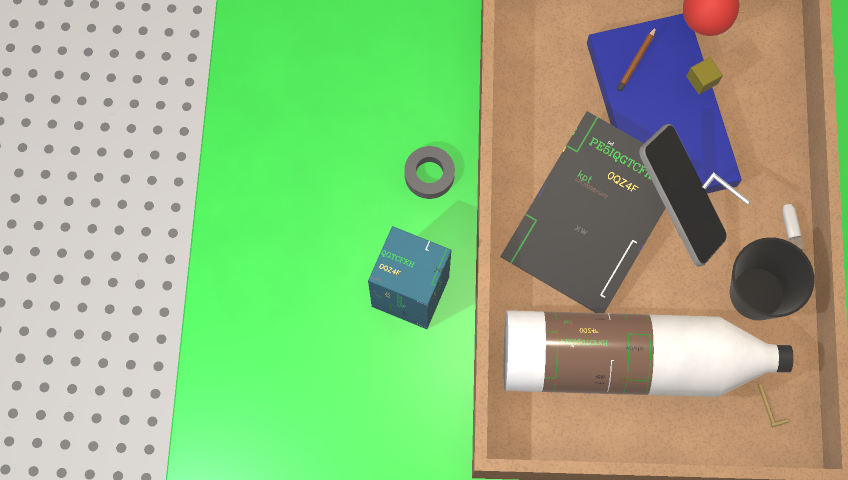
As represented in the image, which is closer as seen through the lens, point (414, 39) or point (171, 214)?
point (414, 39)

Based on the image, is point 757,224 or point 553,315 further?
point 757,224

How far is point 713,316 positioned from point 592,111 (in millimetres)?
291

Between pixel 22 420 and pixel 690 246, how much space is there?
119.6 centimetres

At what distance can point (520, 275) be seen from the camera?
1640 millimetres

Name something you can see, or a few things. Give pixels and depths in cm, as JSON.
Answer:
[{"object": "phone", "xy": [683, 194], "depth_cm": 159.6}, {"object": "hex key", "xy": [726, 186], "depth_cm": 161.1}]

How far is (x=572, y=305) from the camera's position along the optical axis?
1631 mm

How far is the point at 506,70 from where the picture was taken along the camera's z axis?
1708mm

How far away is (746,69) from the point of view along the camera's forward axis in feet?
5.608

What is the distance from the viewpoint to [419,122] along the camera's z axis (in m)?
1.693

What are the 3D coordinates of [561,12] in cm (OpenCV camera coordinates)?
(16.6, -27.4, 172.9)

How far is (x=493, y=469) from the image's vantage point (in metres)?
1.509

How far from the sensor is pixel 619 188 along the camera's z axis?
1628mm

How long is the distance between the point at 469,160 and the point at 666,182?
0.239 m

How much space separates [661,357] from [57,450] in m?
1.133

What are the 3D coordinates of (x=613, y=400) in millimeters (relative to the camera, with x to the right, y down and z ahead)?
(212, 179, 1602)

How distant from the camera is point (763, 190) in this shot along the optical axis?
1.669m

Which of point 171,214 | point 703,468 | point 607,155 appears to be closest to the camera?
point 703,468
